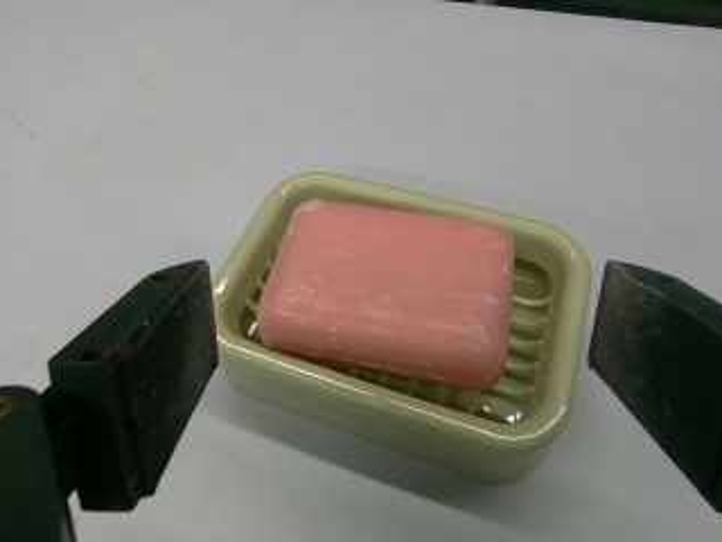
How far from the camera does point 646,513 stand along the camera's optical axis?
15.0 centimetres

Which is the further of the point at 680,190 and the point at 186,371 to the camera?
the point at 680,190

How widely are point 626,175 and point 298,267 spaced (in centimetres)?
16.7

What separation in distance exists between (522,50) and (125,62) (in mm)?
242

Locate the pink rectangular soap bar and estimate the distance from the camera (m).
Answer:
(389, 290), 0.149 m

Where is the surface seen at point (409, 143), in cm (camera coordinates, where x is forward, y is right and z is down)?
(24.8, 2.5, -6.5)

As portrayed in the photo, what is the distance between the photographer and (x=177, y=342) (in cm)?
8.1

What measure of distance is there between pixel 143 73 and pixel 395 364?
25.4 centimetres

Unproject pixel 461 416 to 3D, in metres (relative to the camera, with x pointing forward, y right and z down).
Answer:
(0.139, 0.029, 0.041)

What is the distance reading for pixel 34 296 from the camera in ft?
0.694

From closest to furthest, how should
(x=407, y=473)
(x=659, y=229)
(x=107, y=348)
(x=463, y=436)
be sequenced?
(x=107, y=348)
(x=463, y=436)
(x=407, y=473)
(x=659, y=229)

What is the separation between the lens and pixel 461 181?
0.232 metres

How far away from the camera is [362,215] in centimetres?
16.4

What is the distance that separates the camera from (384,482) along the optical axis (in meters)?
0.161

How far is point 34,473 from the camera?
51mm

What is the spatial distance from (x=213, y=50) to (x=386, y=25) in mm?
110

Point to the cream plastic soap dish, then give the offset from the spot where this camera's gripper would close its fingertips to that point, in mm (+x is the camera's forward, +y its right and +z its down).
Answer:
[398,425], offset (36, 2, 40)

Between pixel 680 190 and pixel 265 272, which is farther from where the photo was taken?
pixel 680 190

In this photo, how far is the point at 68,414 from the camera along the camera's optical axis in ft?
0.213
